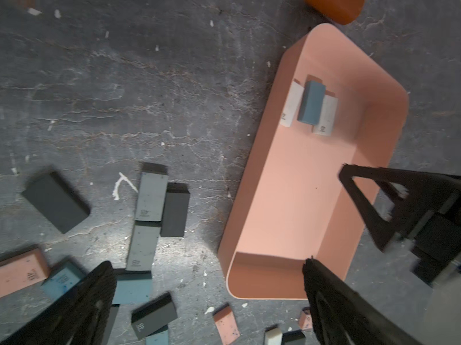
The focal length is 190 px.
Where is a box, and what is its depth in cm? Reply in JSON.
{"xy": [287, 194], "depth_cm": 24.7}
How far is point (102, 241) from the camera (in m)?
0.182
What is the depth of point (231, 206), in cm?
22.6
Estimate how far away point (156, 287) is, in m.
0.210
